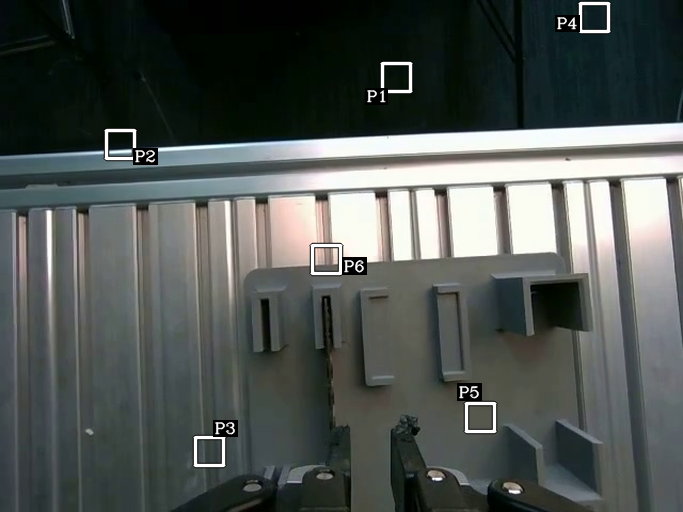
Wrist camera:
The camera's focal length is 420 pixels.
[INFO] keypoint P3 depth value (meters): 0.268
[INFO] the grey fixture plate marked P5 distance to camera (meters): 0.266
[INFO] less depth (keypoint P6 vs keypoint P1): keypoint P6
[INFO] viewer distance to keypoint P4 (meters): 1.142
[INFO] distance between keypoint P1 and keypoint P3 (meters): 1.059
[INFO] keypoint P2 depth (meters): 1.084
